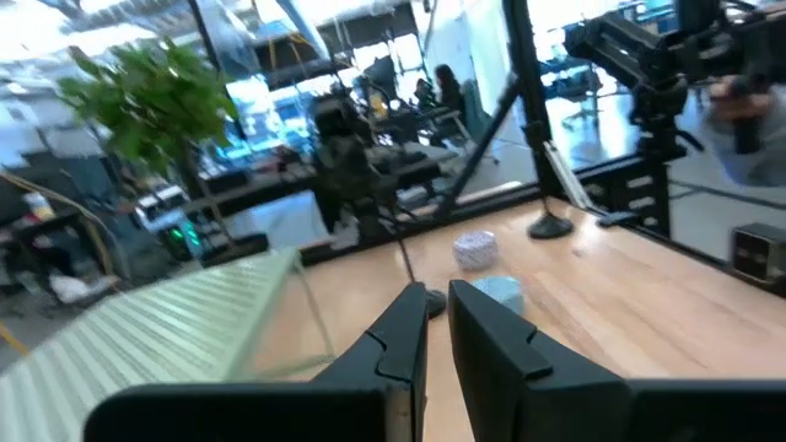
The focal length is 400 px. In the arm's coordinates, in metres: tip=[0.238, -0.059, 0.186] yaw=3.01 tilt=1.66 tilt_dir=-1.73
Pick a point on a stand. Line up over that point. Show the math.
Stand: pixel (161, 324)
Going straight down, the gripper lands: below the picture
Offset right in the picture ≈ -0.225 m
Offset up in the picture ≈ 0.190 m
Picture right, in the arm's axes = (cos(yaw), sin(yaw)) = (cos(3.01), sin(3.01)) = (-0.991, 0.131)
Picture up, in the arm's axes = (-sin(yaw), cos(yaw)) = (-0.131, -0.991)
Move = offset right × picture right + offset up × picture up = -0.225 × (-0.991, 0.131) + 0.190 × (-0.131, -0.991) = (0.198, -0.218) m
Target = tip + move = (0.238, -0.059) + (0.198, -0.218) = (0.436, -0.277) m
Distance to move = √(0.198² + (-0.218)²) = 0.294 m
Lined up before the move (within 0.02 m)? 0.294 ≥ 0.02, so no
